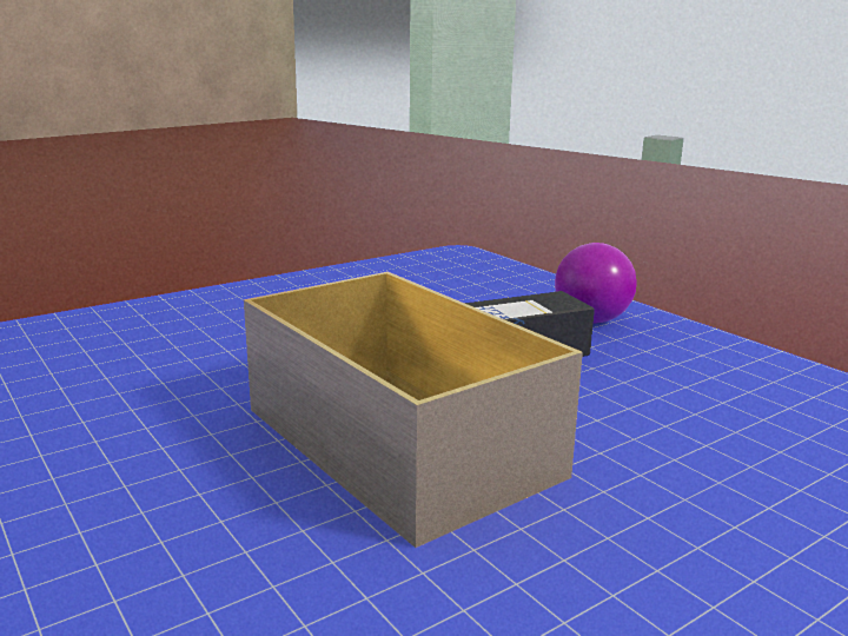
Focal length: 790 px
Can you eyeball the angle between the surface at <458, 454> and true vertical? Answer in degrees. 0°
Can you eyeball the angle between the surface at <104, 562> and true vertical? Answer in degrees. 90°
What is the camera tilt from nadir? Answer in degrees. 70°
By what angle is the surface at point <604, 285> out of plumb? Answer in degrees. 14°
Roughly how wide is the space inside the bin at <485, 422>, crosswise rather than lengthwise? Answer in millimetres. 59mm
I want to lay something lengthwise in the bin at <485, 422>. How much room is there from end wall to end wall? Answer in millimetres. 101mm
